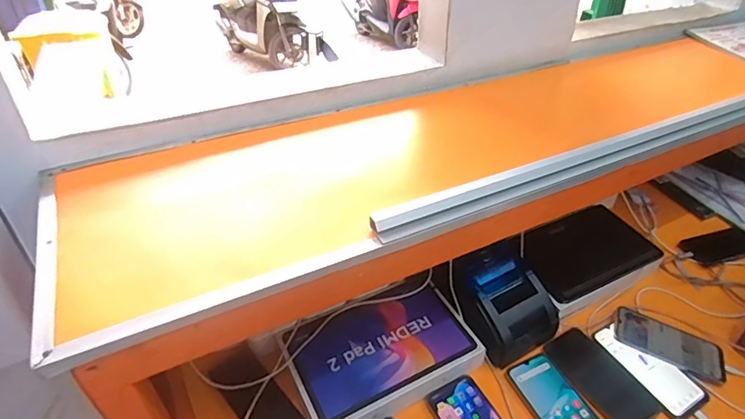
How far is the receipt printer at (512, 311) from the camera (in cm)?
78.0
